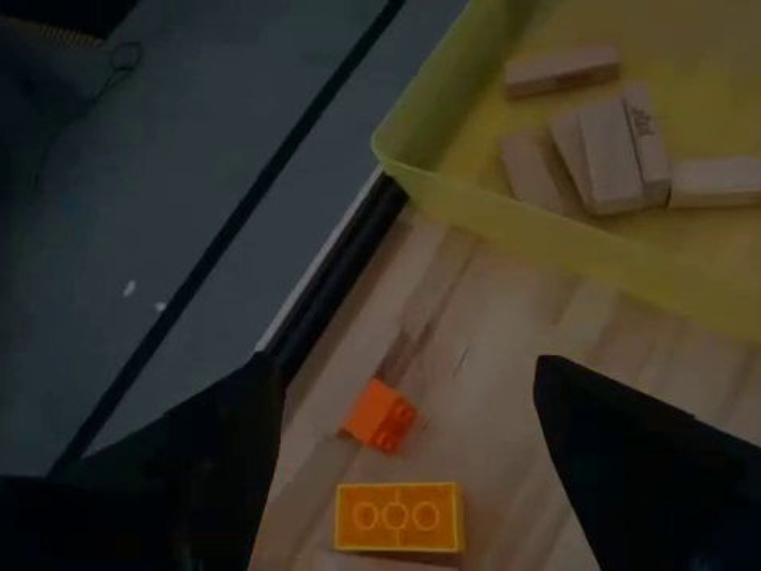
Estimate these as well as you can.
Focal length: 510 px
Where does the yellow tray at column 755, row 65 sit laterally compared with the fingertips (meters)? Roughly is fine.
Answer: Close to 0.23 m right.
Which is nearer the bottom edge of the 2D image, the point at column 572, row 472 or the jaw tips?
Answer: The point at column 572, row 472 is closer to the bottom edge than the jaw tips.
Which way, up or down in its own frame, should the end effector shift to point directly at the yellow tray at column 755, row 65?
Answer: Move up.
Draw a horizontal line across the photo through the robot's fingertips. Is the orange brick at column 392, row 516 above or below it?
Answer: The orange brick at column 392, row 516 appears below the robot's fingertips in the photo.
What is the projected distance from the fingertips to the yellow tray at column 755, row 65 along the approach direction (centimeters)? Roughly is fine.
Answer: 25 cm along the approach axis.
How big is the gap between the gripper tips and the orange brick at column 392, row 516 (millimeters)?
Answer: 179 mm away.
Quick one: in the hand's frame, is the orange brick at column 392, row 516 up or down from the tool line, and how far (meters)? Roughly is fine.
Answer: Move the gripper 0.14 m down.
